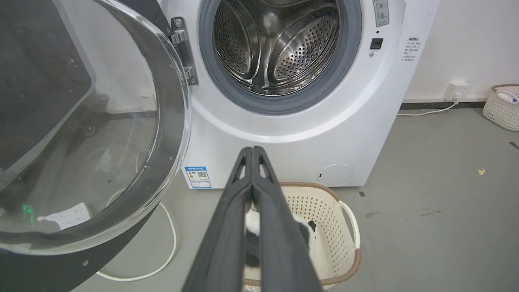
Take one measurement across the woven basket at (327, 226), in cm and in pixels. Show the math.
True span ≈ 22.8 cm
Edges: (310, 183), (349, 278)
Span in the image = √((349 − 310)² + (278 − 183)²) = 103 px
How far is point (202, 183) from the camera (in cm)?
67.1
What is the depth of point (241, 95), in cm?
49.2
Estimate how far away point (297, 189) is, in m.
0.548
